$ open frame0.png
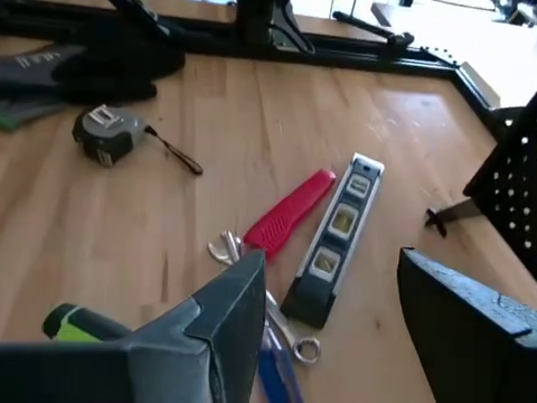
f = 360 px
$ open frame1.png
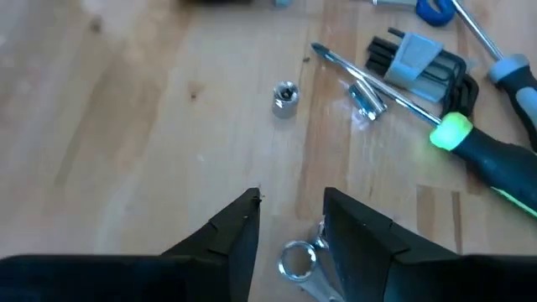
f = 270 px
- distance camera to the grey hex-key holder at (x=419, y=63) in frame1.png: 188 millimeters
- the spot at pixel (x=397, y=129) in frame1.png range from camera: 184 millimeters
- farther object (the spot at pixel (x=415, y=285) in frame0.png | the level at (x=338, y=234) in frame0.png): the level at (x=338, y=234) in frame0.png
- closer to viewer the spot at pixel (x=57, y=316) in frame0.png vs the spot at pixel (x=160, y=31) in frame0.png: the spot at pixel (x=57, y=316) in frame0.png
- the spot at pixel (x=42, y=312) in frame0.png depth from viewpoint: 285 millimeters
